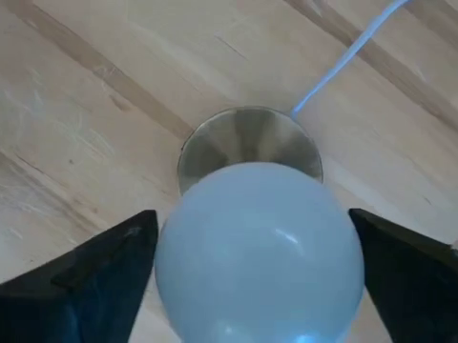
How far is the fingertip position from the bulb at x=257, y=252 in centimeters? Tell me briefly. -> The bulb at x=257, y=252 is 2.6 cm away.
